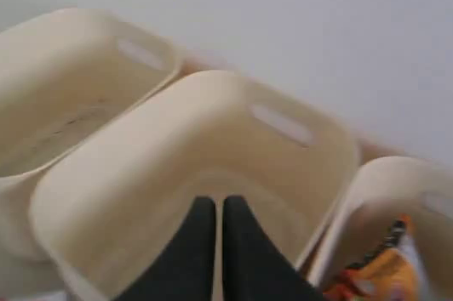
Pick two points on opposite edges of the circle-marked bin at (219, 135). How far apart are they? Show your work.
Physical size: about 25.3 cm
Edge pixels: (31, 217), (356, 145)
Size in pixels = sqrt((356 - 31)^2 + (217 - 145)^2) = 333 px
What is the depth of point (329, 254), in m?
0.304
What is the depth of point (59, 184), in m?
0.324
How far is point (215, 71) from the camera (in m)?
0.418
